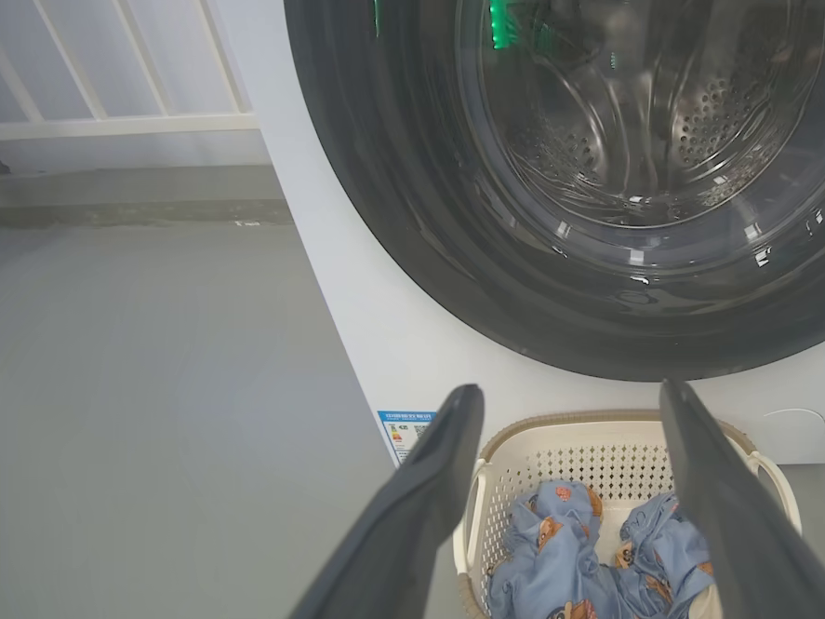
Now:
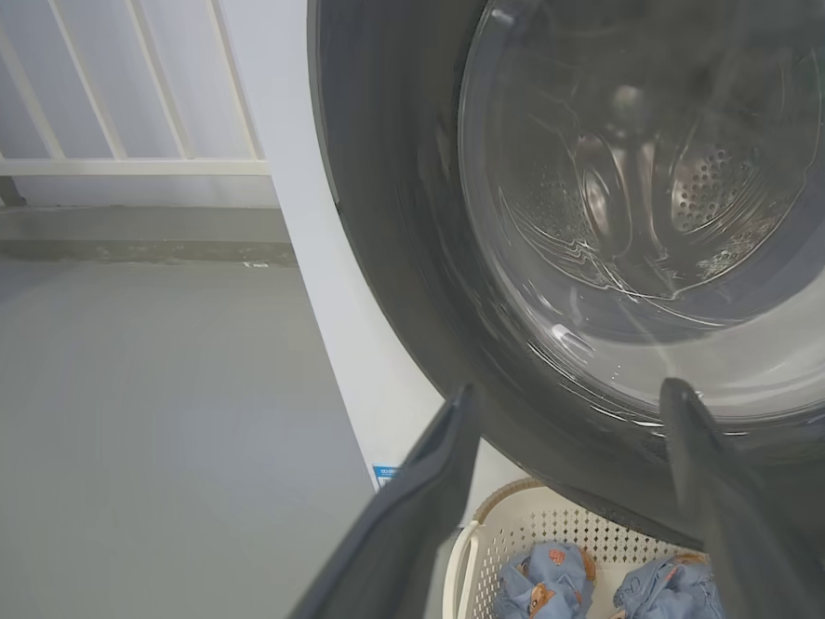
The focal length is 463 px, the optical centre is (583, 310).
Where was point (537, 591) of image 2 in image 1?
[545, 524]
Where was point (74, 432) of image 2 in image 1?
[79, 393]
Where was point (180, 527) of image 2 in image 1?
[192, 479]
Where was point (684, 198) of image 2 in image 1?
[684, 132]
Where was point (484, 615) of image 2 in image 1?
[494, 549]
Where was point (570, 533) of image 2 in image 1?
[576, 472]
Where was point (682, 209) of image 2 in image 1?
[682, 144]
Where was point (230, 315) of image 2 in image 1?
[225, 274]
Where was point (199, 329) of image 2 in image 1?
[196, 289]
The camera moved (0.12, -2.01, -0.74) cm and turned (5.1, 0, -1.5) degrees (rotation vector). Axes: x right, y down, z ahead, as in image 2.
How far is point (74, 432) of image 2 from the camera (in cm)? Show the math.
Same point in image 1: (79, 393)
Lens distortion: too large to triangulate
Depth by eye ≈ 67.1 cm
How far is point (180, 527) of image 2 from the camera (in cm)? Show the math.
Same point in image 1: (192, 479)
Lens distortion: too large to triangulate
Depth by eye ≈ 56.0 cm
